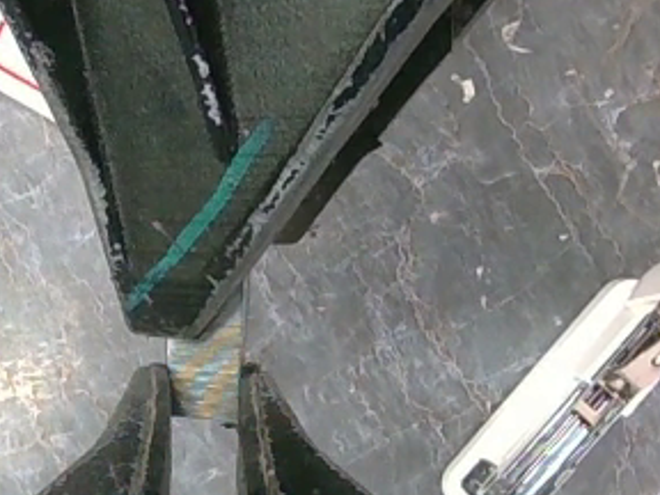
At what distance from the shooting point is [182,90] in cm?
11.4

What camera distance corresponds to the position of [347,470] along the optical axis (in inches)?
12.83

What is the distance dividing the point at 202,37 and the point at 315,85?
0.048ft

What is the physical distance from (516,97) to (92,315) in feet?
0.552

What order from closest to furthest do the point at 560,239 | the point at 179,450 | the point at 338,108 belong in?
the point at 338,108 < the point at 179,450 < the point at 560,239

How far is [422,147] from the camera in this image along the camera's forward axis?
32.4 centimetres

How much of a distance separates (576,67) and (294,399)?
0.155 meters

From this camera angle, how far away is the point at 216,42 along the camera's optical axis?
0.110m

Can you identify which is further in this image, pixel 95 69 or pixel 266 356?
pixel 266 356

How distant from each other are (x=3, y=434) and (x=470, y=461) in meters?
0.166

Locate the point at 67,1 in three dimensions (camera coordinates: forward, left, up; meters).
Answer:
(0.113, 0.034, 0.032)

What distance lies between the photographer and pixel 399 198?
324mm

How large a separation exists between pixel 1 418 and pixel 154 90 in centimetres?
22.2

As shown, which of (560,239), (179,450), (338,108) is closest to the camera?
(338,108)

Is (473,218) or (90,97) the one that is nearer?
(90,97)

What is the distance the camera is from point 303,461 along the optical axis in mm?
103

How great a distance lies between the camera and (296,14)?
10.6 centimetres

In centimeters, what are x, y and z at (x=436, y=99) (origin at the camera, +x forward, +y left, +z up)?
(32.4, -3.7, 5.2)

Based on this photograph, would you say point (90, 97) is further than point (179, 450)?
No

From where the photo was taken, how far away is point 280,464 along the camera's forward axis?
10.2 cm

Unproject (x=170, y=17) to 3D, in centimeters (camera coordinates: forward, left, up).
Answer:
(10.6, 1.9, 2.7)

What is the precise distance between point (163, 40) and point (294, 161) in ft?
0.073

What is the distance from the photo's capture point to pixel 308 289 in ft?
1.048
